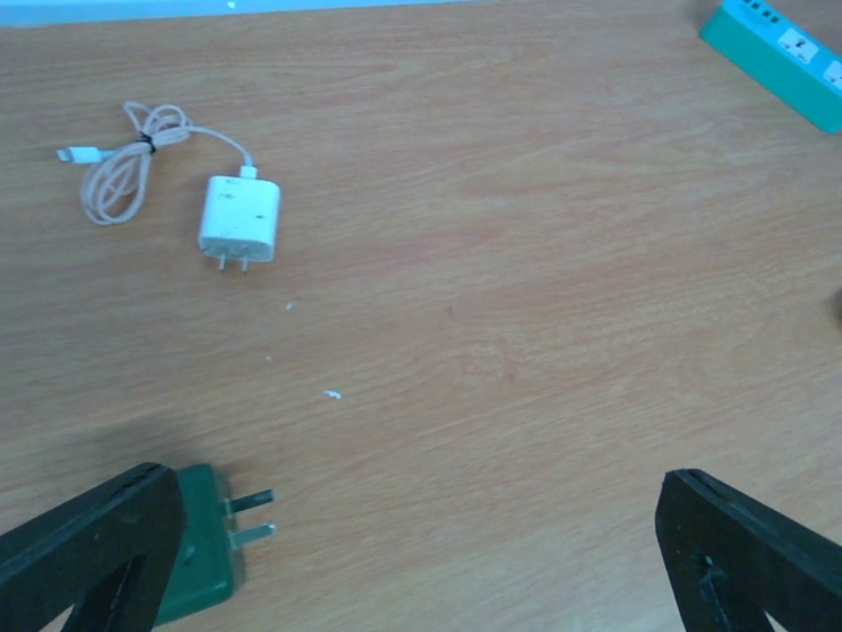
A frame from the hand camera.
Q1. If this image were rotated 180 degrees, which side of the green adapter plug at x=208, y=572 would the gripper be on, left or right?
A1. Left

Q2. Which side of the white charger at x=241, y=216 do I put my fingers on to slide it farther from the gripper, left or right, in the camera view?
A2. Right

